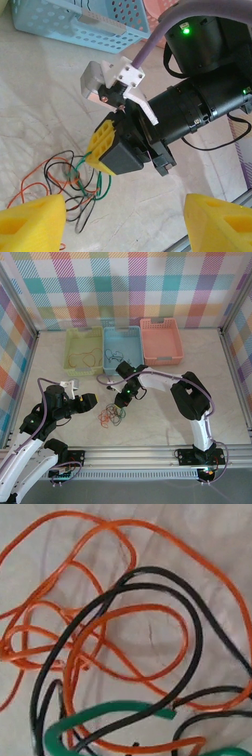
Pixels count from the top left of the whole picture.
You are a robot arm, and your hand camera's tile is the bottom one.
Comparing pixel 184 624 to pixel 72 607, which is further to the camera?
pixel 72 607

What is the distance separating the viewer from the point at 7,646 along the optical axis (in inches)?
7.13

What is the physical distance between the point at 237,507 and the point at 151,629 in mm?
47

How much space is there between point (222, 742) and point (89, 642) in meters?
0.060

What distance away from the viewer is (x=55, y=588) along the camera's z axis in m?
0.167

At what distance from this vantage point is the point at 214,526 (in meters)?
0.121

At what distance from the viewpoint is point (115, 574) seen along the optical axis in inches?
5.80

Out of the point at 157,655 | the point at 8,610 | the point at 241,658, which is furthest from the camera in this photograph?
the point at 8,610

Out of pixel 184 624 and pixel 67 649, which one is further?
pixel 67 649

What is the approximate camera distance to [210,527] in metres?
0.122

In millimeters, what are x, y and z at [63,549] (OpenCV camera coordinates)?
(-22, -29, 162)

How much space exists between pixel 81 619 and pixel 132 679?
0.026 meters

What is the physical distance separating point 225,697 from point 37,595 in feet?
0.278

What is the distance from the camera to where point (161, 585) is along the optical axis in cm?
13.2

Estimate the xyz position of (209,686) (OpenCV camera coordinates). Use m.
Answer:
(0.026, 0.017, 0.128)

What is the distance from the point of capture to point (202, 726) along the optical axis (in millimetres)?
132

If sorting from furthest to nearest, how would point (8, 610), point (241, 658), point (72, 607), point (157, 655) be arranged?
1. point (8, 610)
2. point (72, 607)
3. point (157, 655)
4. point (241, 658)

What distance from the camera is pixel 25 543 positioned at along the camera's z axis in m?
0.175

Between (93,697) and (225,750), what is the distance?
0.055 meters

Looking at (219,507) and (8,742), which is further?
(8,742)

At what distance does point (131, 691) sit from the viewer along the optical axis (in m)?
0.149

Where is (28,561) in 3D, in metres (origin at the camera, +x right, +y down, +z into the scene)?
(-0.037, -0.027, 0.175)
